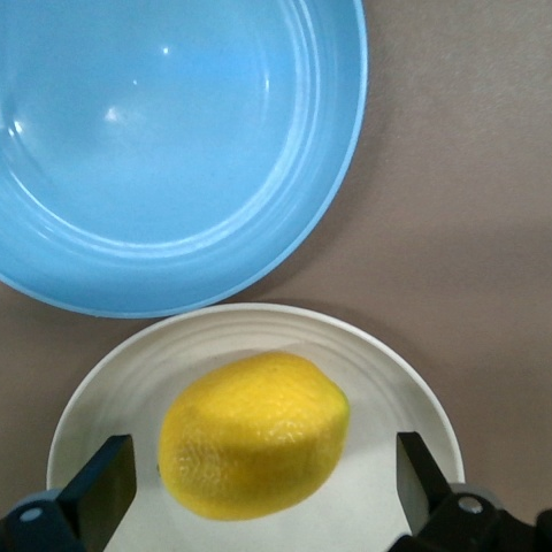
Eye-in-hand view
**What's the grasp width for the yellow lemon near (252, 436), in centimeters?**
8.1

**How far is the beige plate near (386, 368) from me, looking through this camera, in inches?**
8.0

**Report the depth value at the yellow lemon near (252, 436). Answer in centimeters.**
16.7

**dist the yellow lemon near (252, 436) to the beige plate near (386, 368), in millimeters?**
71

